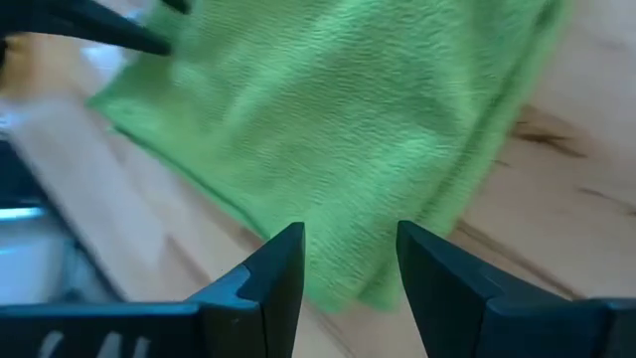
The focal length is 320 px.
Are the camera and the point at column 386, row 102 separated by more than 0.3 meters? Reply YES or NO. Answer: NO
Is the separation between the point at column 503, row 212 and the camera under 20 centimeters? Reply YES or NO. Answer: YES
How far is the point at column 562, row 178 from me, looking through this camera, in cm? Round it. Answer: 11
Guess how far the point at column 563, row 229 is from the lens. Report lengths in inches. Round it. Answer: 4
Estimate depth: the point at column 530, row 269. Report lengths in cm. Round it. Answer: 11
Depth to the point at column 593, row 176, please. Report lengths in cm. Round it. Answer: 10
